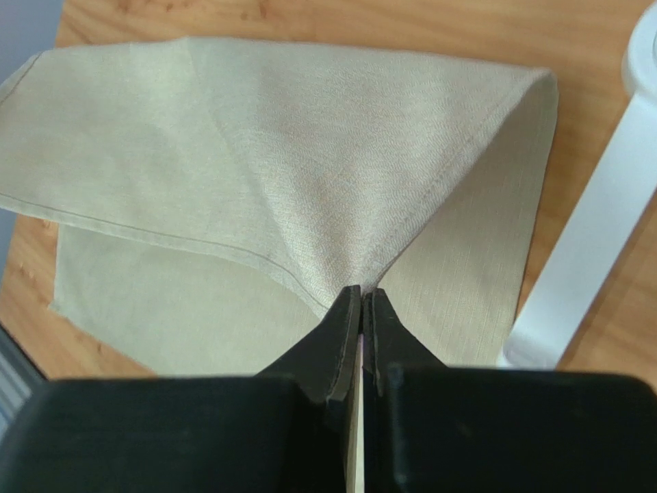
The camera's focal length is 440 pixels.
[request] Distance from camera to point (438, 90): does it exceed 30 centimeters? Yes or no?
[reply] no
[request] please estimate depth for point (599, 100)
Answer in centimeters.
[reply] 22.9 centimeters
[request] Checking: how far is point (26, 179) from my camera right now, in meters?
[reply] 0.353 meters
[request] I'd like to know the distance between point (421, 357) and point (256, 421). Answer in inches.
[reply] 2.3 inches
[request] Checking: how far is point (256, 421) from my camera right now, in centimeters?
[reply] 3.3 centimeters
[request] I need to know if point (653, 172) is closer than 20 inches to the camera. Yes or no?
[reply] yes
